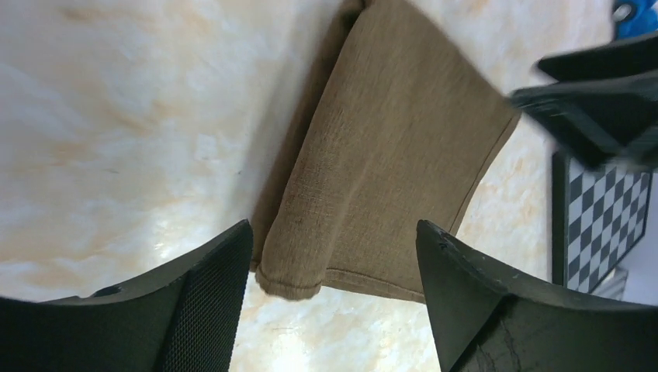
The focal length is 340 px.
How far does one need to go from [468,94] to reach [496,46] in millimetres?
73

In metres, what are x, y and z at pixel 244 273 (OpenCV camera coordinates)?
(-0.036, 0.035, 0.134)

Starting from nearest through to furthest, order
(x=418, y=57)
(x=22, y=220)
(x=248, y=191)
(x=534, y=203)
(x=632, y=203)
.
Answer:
1. (x=22, y=220)
2. (x=248, y=191)
3. (x=418, y=57)
4. (x=534, y=203)
5. (x=632, y=203)

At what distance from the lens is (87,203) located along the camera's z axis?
190 mm

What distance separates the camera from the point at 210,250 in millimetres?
106

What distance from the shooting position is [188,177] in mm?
216

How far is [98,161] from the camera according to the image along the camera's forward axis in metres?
0.19

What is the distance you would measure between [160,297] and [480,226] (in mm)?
397

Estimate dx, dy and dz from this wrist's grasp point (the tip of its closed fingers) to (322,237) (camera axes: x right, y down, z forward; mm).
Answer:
(-9, 20, 108)

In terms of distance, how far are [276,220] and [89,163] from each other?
0.12 metres

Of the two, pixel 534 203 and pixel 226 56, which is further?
pixel 534 203

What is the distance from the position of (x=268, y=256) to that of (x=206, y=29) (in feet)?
0.52

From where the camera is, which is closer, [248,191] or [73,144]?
[73,144]

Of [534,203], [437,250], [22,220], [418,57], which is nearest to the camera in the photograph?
[437,250]

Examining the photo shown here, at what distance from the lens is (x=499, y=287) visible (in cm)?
7.8

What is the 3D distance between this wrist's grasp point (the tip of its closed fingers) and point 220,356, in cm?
6.6

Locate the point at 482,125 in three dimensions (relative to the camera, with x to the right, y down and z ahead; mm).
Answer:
(153, -63, 347)

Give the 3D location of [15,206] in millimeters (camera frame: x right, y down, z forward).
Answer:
(-167, 11, 174)

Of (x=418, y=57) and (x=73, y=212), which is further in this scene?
(x=418, y=57)

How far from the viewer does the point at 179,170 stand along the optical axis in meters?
0.21

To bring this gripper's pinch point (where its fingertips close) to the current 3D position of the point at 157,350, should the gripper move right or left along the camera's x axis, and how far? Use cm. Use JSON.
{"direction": "left", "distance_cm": 3.7}

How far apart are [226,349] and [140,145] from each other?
142 millimetres

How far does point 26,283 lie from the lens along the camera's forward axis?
0.18m

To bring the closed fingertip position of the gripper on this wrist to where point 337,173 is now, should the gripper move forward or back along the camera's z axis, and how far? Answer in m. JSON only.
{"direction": "forward", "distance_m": 0.102}

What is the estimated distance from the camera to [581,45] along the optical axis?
436 millimetres

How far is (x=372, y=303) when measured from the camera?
0.33 meters

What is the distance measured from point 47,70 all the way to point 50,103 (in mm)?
16
